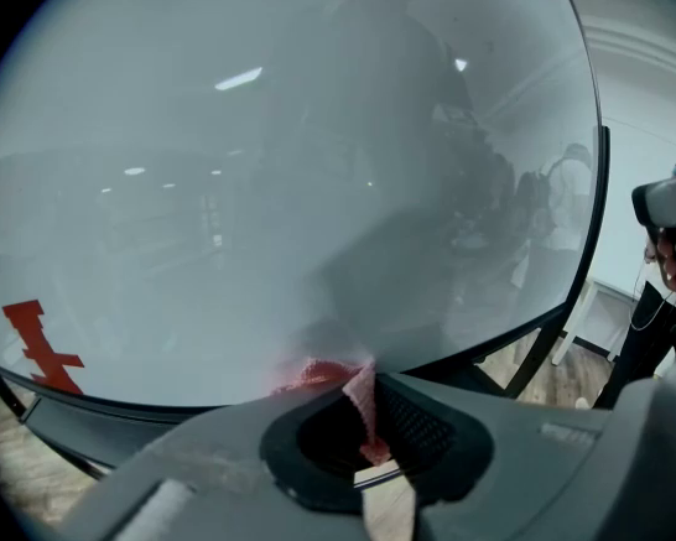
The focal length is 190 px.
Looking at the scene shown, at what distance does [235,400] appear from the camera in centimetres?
11.4

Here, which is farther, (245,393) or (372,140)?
(245,393)

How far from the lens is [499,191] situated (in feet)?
0.326

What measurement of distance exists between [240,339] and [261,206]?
0.280 ft

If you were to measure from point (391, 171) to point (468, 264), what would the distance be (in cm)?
8.4

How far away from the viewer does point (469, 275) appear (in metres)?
0.110

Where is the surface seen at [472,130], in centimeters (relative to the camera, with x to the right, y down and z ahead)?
(7.3, -8.2, 7.7)

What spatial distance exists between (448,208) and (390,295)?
6.8 centimetres

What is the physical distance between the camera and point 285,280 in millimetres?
109

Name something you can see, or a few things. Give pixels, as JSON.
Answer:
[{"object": "pink cloth", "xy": [362, 394]}]

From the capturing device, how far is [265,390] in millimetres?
117

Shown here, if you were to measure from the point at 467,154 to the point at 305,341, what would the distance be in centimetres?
15.0

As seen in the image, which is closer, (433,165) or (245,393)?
(433,165)

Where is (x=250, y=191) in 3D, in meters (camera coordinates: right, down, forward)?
(-0.035, -0.031, 0.070)

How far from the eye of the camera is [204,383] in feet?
0.300

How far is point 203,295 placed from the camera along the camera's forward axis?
3.10 inches

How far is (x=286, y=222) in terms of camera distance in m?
0.077

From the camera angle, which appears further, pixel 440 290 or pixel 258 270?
pixel 440 290
